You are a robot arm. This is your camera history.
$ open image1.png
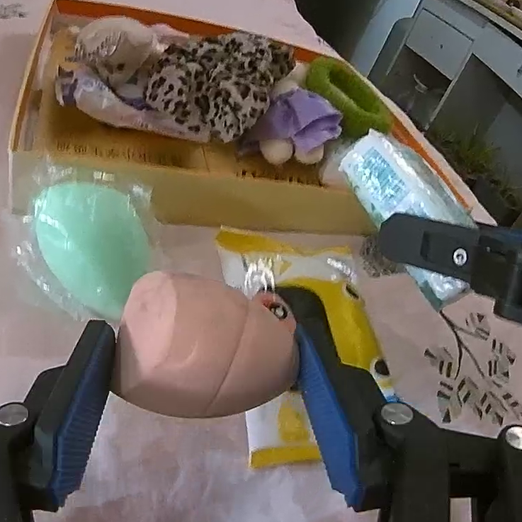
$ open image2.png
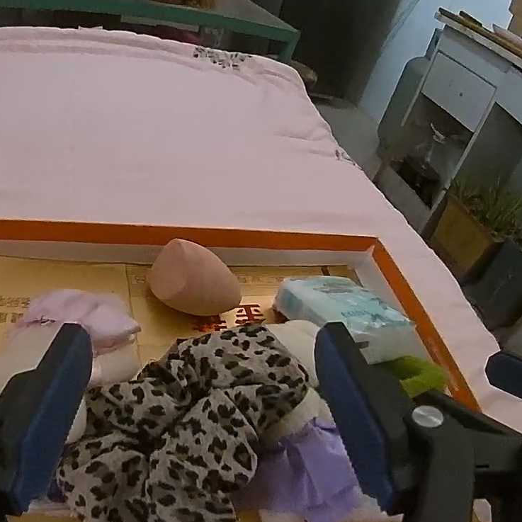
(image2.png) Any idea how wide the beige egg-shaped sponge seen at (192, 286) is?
Maybe 38 mm.
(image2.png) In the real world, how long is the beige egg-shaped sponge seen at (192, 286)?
55 mm, roughly.
